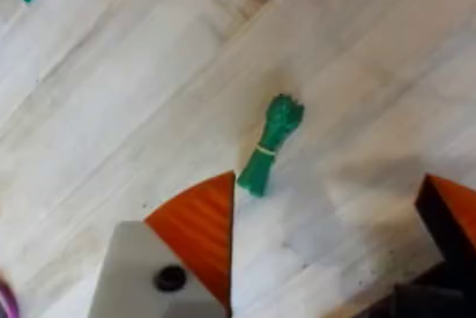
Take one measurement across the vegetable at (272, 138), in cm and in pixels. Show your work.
Real size ≈ 9.5 cm
Edge pixels: (247, 189), (292, 98)
Size in the image = √((292 - 247)² + (189 - 98)²) = 102 px
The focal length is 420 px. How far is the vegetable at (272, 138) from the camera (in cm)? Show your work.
Depth = focal length · real size / size in the image = 420 · 9.5 / 102 = 39.1 cm
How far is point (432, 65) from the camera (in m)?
0.36
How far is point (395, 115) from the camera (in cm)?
37.3
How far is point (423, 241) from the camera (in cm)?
36.0
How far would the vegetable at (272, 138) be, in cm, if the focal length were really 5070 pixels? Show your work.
Depth = focal length · real size / size in the image = 5070 · 9.5 / 102 = 472.2 cm
